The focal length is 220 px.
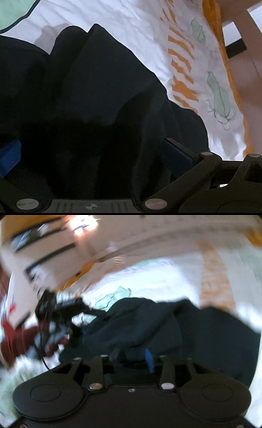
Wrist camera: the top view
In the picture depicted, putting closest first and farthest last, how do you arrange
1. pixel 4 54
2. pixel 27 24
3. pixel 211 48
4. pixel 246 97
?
pixel 4 54 < pixel 27 24 < pixel 211 48 < pixel 246 97

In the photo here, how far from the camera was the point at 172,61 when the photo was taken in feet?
1.32

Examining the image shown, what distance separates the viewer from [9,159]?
10.1 centimetres

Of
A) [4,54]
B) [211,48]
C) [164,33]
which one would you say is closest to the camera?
[4,54]

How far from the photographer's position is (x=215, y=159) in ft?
0.30

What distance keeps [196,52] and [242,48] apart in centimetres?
54.0

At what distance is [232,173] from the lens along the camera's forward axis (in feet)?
0.29

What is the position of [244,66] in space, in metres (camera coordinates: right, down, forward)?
(0.534, -0.171, 0.902)

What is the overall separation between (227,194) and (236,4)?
1.22 m

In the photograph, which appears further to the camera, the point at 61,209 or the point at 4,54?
the point at 4,54

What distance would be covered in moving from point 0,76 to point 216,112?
0.50 metres

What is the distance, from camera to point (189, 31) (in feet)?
2.00

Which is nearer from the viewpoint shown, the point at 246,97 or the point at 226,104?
the point at 226,104

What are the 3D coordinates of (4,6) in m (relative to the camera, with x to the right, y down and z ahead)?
(-0.110, -0.089, 0.155)

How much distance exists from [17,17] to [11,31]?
1.9 centimetres

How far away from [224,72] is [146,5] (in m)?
0.45

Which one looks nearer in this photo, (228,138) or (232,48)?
(228,138)

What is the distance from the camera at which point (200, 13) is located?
0.83m

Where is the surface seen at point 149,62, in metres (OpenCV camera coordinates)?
(0.029, -0.065, 0.324)

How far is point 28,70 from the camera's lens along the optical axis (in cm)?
13.7

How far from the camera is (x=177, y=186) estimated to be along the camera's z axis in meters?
0.07

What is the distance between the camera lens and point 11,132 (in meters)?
0.12

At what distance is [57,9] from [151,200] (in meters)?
0.21
